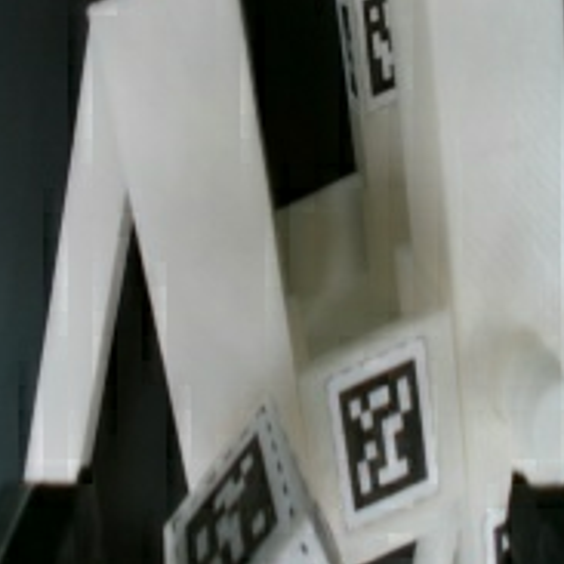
1. dist the point at x=167, y=226 to the point at x=371, y=180 (centimetres)?
It's about 10.0 cm.
2. dist the point at x=445, y=510 to the point at x=155, y=47 (centimetres)?
It's about 9.9 cm.
3. dist the point at x=254, y=343 to the point at x=433, y=488 (centimetres)?
It's about 5.3 cm.
4. How far does the camera sit from the point at x=167, y=226 (centimetres)?
The point at x=167, y=226 sits about 11.1 cm away.
